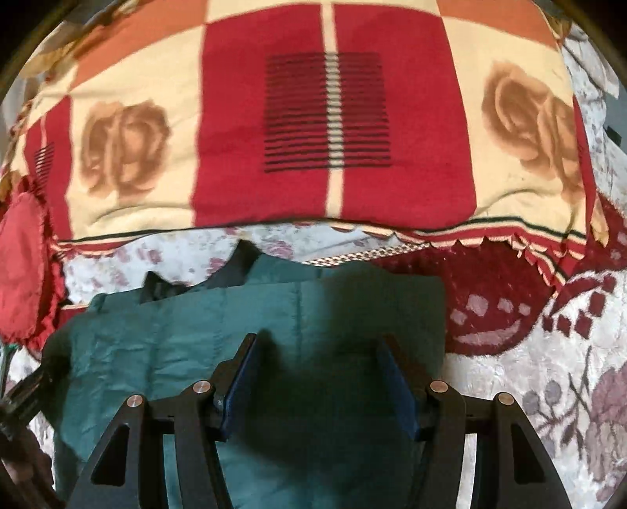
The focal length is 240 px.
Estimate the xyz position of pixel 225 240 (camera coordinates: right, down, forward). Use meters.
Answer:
(-0.097, -0.040, 0.244)

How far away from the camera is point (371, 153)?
194 millimetres

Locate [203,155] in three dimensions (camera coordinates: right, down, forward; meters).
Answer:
(-0.112, -0.123, 0.202)

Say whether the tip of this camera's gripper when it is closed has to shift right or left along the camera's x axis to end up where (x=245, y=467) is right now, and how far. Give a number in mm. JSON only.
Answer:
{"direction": "left", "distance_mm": 36}

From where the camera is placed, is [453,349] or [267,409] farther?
[453,349]

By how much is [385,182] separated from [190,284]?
251 millimetres

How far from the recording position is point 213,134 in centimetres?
19.6

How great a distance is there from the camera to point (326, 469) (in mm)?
86

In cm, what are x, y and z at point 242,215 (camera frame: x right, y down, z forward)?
(-6.9, -6.0, 21.6)

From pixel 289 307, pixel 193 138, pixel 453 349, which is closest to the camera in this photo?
pixel 289 307

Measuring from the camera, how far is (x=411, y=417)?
2.59 inches

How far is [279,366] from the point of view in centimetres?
11.5

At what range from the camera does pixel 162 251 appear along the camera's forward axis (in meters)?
0.255

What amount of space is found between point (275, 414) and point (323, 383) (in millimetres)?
28

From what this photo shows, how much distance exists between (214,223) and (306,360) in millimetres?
172

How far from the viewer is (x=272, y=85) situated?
178mm

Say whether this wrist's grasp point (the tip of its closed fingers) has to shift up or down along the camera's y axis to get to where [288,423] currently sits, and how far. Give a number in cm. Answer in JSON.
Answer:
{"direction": "down", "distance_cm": 3.2}

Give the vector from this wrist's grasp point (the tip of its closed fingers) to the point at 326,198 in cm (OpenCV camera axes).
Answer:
(0.9, -10.6, 7.5)

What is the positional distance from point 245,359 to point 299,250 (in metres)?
0.170

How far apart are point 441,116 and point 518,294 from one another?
0.199m

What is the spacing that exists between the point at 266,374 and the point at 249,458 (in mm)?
47

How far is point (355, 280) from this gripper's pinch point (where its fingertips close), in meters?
0.041

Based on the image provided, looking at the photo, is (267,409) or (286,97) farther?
(286,97)

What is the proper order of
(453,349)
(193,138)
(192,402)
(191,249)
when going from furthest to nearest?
(191,249), (193,138), (453,349), (192,402)

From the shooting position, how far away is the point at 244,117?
7.49 inches

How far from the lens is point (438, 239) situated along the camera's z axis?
217 mm

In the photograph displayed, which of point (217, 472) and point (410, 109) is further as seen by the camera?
point (410, 109)
